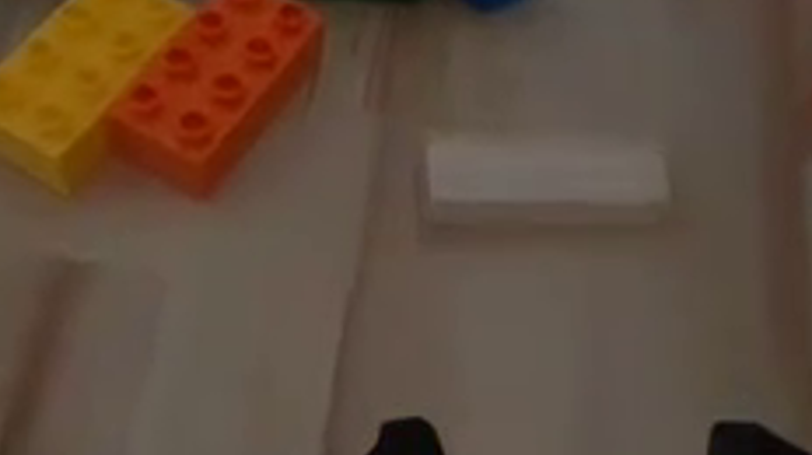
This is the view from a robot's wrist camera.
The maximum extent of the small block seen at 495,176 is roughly 2.8 inches.
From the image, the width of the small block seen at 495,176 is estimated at 1.0 inches.
